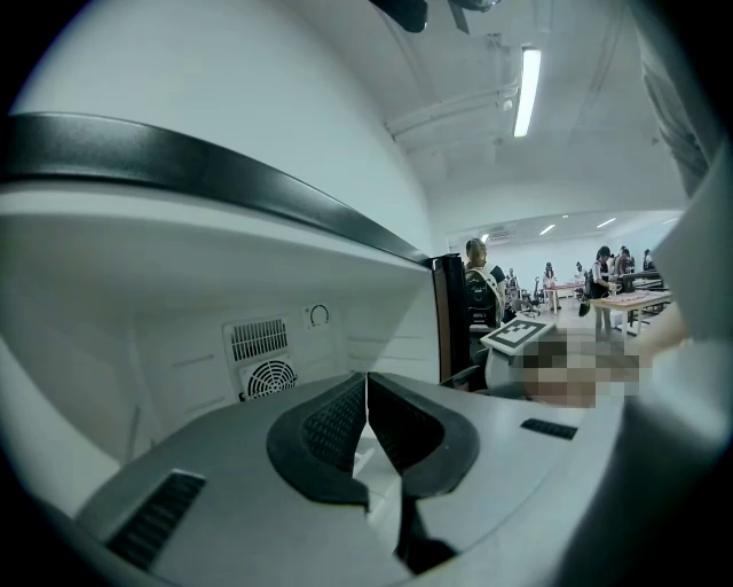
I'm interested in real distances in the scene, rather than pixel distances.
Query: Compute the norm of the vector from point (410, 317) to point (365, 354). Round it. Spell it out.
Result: Twelve centimetres.
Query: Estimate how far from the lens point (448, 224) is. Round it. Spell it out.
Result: Two hundred sixty-eight centimetres.
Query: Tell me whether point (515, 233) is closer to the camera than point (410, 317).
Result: No.
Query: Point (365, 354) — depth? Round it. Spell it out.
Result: Thirty-four centimetres.
